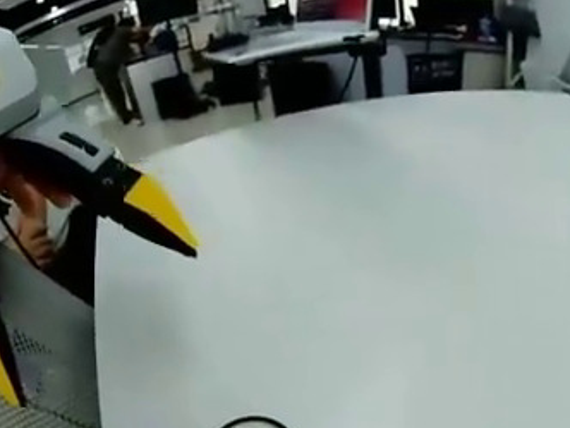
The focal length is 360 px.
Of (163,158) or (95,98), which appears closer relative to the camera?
(163,158)

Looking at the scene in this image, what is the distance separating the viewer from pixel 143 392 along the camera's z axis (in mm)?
171

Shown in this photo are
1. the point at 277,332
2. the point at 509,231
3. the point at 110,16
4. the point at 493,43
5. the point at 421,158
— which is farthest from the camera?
the point at 110,16

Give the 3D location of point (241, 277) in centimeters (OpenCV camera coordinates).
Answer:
(-3.0, 4.3, 24.4)

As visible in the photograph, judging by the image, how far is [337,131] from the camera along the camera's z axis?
0.470m

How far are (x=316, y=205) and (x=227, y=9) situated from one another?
161.92 inches

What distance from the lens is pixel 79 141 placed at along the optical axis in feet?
0.562

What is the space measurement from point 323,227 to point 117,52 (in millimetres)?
3756

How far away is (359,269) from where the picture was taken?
239 millimetres

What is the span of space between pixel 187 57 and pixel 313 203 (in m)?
3.722

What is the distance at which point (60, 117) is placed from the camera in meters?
0.174

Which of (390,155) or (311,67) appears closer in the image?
(390,155)

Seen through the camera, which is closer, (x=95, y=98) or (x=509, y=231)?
(x=509, y=231)

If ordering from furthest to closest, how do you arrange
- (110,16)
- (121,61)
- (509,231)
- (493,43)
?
(110,16), (121,61), (493,43), (509,231)

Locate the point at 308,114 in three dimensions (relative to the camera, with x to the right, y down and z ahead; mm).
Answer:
(36, -156, 550)

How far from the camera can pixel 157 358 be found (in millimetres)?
192

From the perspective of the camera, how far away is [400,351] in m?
0.180

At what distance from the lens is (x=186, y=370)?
0.182 metres

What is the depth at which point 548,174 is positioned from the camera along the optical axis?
0.347 metres

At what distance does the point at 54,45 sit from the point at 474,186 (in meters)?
5.499

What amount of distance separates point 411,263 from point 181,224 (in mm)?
155

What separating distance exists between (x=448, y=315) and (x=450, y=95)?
567 millimetres

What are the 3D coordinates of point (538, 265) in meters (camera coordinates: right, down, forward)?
(0.190, 0.027, 0.224)
